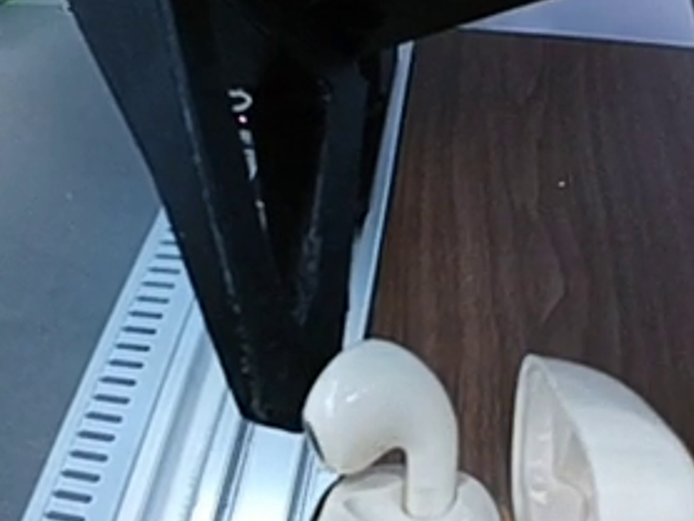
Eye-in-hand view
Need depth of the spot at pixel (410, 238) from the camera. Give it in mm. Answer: 466 mm.
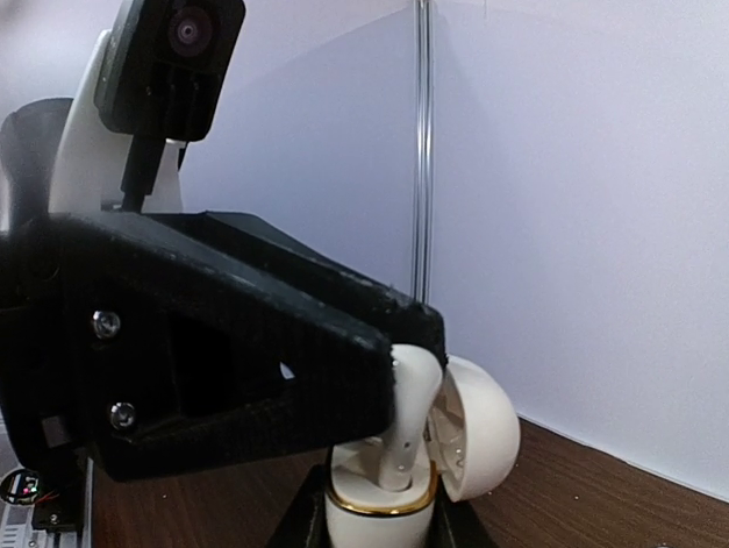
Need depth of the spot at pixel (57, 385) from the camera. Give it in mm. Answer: 74 mm.
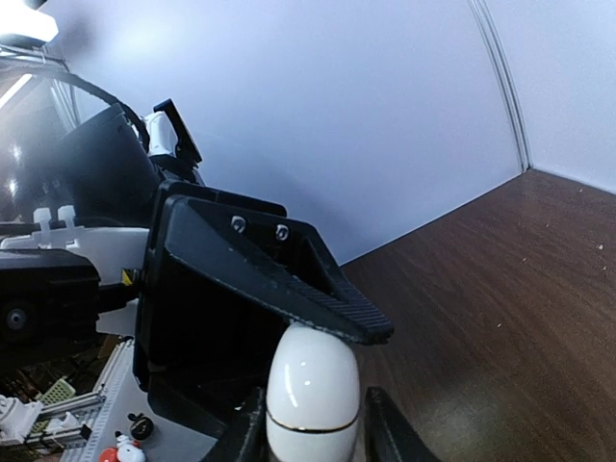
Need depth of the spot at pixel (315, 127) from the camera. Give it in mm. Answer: 684 mm.
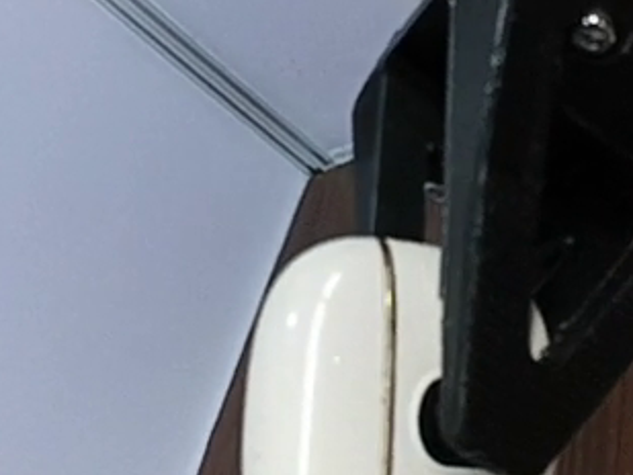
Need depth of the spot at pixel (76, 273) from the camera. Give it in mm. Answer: 725 mm.
